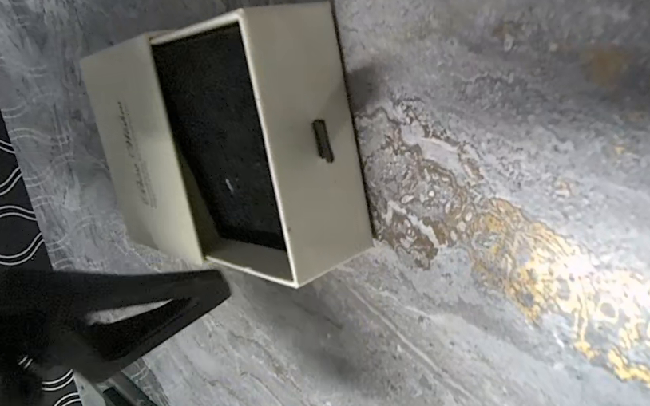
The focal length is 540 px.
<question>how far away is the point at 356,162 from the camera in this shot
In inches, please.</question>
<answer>approx. 6.8 inches</answer>
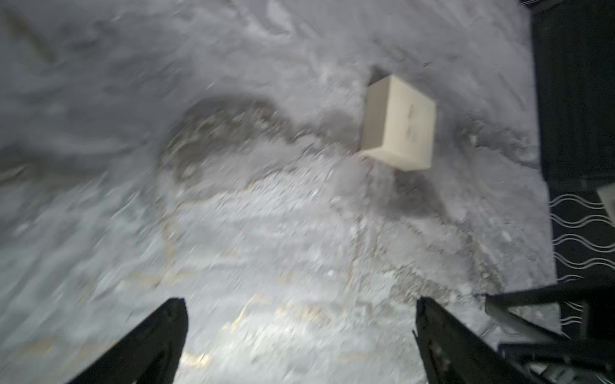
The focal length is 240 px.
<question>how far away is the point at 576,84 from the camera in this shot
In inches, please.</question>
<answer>approx. 19.6 inches</answer>
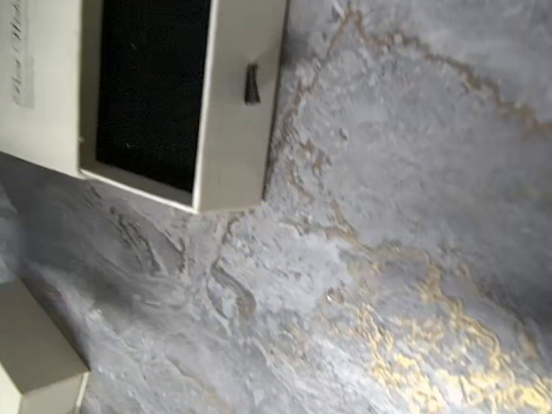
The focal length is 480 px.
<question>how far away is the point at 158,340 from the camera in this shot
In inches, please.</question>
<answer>approx. 8.6 inches</answer>
